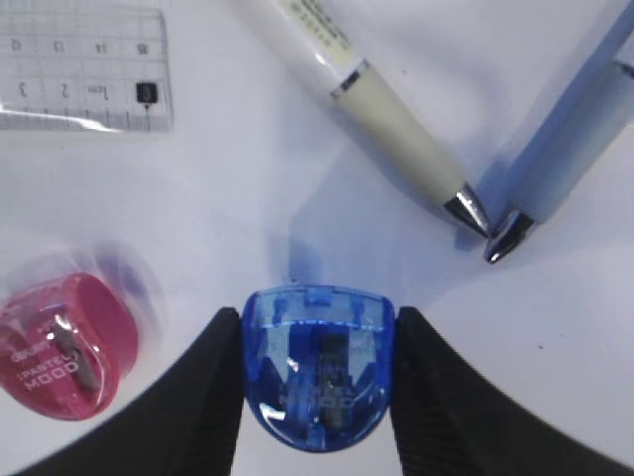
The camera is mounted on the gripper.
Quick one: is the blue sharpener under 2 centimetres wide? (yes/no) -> no
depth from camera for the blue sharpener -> about 10.7 centimetres
